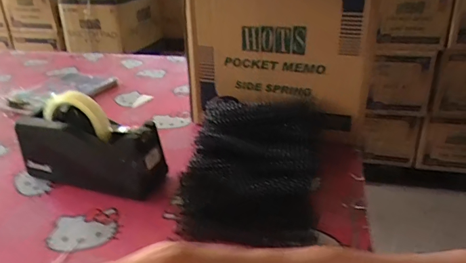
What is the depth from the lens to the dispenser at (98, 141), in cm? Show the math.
Opposite edges: (14, 128), (166, 161)
Physical size parallel to the image plane ≈ 21.7 cm
Size in pixels = sqrt((166 - 14)^2 + (161 - 128)^2) = 156 px
Focal length ≈ 410 px
Depth = focal length * physical size / size in pixels = 410 * 21.7 / 156 = 57.0 cm
